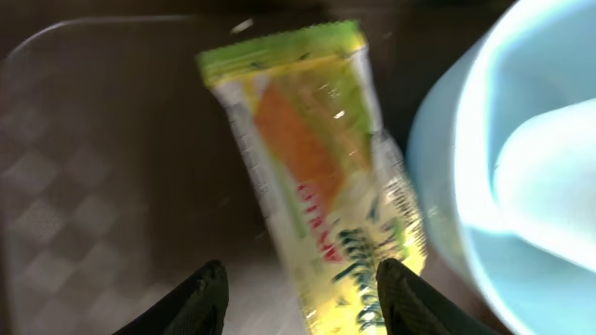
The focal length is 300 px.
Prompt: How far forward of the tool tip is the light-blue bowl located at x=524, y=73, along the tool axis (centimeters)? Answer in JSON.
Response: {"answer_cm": 7.4}

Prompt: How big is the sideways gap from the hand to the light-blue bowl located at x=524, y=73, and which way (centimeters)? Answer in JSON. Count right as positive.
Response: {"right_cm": 10.6}

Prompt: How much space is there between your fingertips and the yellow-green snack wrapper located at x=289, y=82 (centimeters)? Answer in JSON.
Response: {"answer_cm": 6.2}

